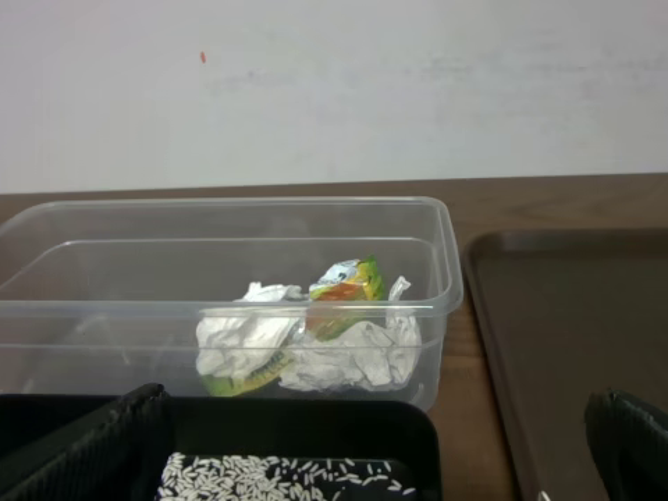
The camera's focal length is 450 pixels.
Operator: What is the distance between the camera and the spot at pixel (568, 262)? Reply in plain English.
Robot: The spot at pixel (568, 262) has a depth from the camera of 411 millimeters.
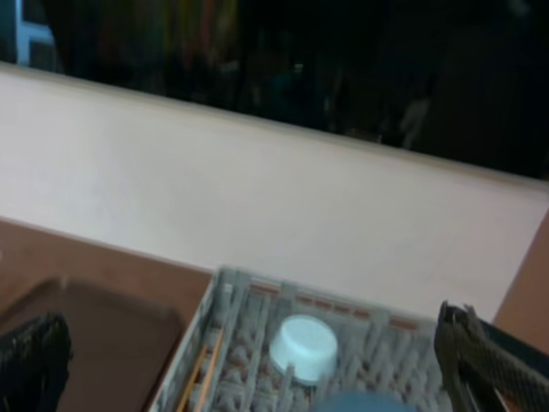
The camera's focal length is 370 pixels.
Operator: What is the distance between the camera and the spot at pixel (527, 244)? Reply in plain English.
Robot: The spot at pixel (527, 244) has a depth from the camera of 845 millimeters.
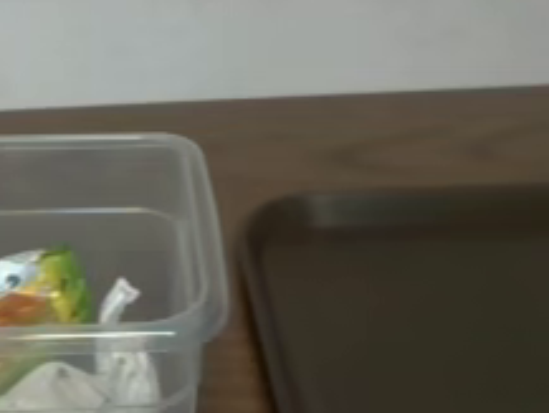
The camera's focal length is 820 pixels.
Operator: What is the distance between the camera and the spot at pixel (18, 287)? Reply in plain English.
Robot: The spot at pixel (18, 287) has a depth from the camera of 281 millimeters.
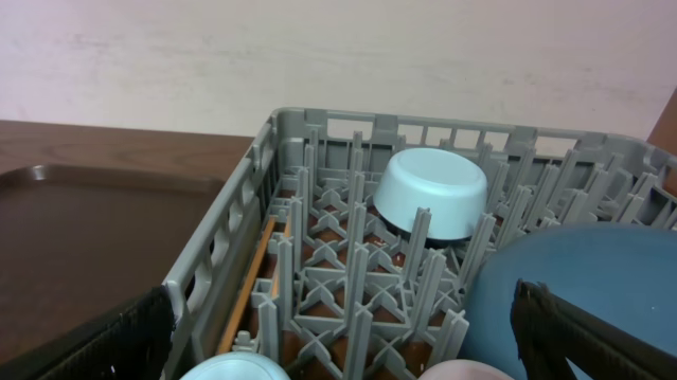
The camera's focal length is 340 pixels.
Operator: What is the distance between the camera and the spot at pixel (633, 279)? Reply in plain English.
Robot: The spot at pixel (633, 279) has a depth from the camera of 195 millimeters.
